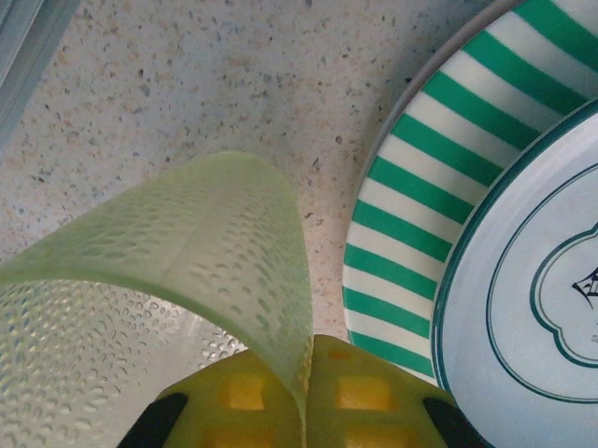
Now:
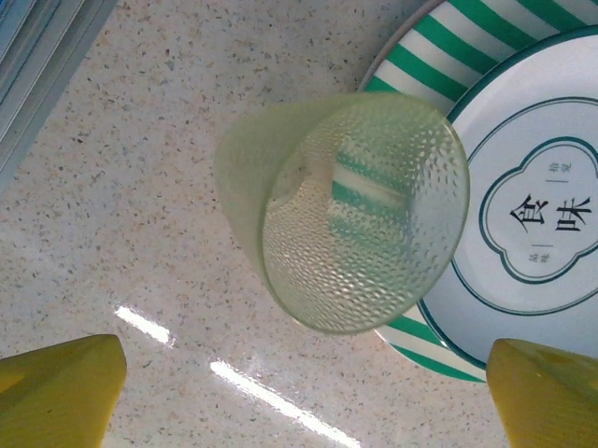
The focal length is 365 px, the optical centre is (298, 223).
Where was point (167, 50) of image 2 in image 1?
[141, 71]
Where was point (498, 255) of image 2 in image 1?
[551, 333]
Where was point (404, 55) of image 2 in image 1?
[446, 85]
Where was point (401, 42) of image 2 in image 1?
[443, 68]
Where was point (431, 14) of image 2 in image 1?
[488, 29]
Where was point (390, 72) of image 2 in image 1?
[426, 107]
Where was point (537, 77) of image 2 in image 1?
out of view
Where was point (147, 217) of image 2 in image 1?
hidden
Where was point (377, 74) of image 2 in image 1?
[407, 110]
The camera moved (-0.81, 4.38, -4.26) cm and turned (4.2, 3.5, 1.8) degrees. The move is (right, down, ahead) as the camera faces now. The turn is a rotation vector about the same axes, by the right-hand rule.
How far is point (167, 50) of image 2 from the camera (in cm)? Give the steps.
In image 1: (141, 71)
Lens distortion: small
Without the rotation = (141, 71) rotated by (-4.2, -3.5, -1.8) degrees = (114, 103)
Shift in x = 114 - 167 = -53 px
Pixels from centre = 114 - 298 = -184 px
Depth = (focal length * move right - pixels from centre * move ahead) / shift = (365 * (-0.81) - (-184) * (-4.26)) / (-53) = (-295.65 - 783.84) / (-53) = -1079.49 / (-53) = 20.4 cm
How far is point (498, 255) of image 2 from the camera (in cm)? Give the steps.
In image 1: (551, 333)
Lens distortion: small
Without the rotation = (551, 333) rotated by (-4.2, -3.5, -1.8) degrees = (528, 350)
Shift in y = 350 - 255 = 95 px
Pixels from centre = 350 - 223 = 127 px
Depth = (focal length * move down - pixels from centre * move ahead) / shift = (365 * 4.38 - 127 * (-4.26)) / 95 = (1598.7 - (-541.02)) / 95 = 2139.72 / 95 = 22.5 cm
